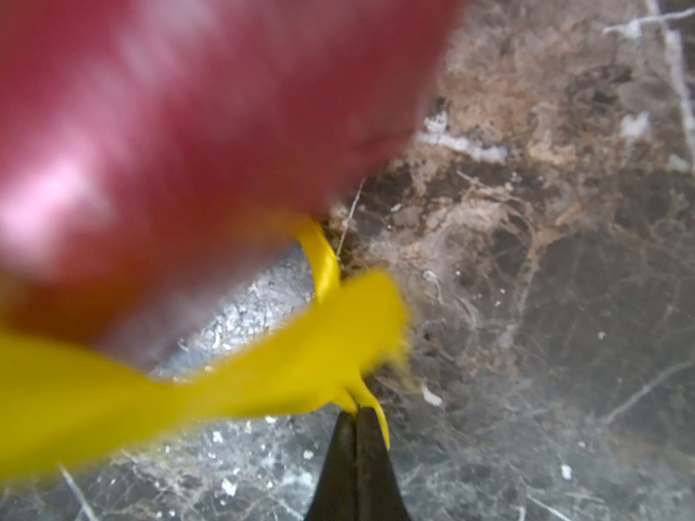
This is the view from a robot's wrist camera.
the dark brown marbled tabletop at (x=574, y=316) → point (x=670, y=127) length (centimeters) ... 6.2
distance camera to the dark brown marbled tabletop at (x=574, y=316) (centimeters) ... 9.7
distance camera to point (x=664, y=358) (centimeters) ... 9.7
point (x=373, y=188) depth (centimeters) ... 9.5
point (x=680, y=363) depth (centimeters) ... 9.7
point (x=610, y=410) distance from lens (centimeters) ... 10.1
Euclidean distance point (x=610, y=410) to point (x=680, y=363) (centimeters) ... 2.8
